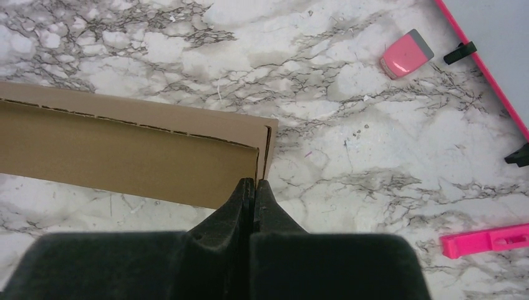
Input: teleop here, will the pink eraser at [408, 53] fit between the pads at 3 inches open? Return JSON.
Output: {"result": true}
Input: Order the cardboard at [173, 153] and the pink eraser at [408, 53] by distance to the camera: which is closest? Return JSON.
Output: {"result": "cardboard"}
